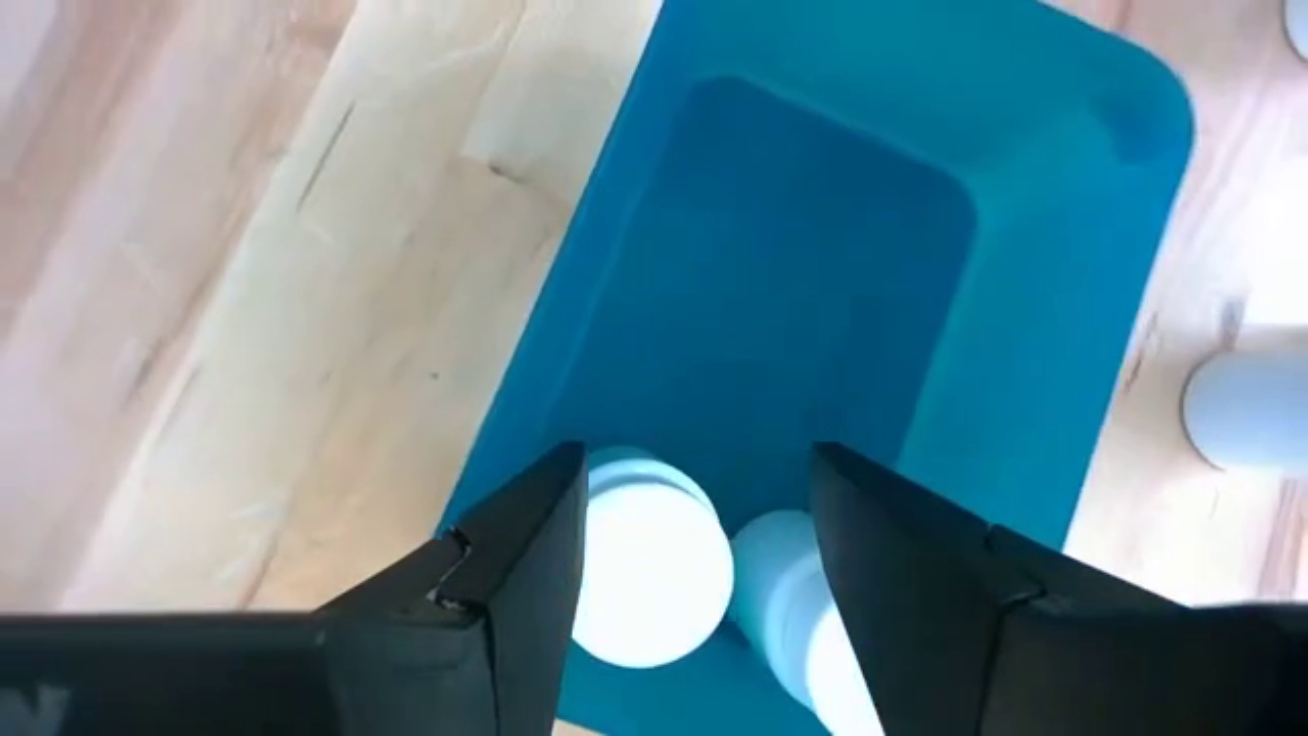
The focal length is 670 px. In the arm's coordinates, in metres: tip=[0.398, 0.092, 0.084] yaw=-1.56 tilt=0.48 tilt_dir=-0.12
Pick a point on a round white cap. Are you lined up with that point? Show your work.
Round white cap: at (657, 565)
Where the gripper would land: (663, 460)
Error right in the picture ≈ -0.008 m
Error up in the picture ≈ -0.017 m
Picture right, in the arm's axes = (cos(yaw), sin(yaw)) = (cos(-1.56), sin(-1.56)) = (0.011, -1.000)
Picture up, in the arm's axes = (-sin(yaw), cos(yaw)) = (1.000, 0.011)
Move = error right × picture right + error up × picture up = -0.008 × (0.011, -1.000) + (-0.017) × (1.000, 0.011) = (-0.017, 0.008) m
Target = tip + move = (0.398, 0.092) + (-0.017, 0.008) = (0.381, 0.100) m
Distance to move = √((-0.017)² + 0.008²) = 0.019 m
Lined up (within 0.02 m)? 0.019 < 0.02, so yes
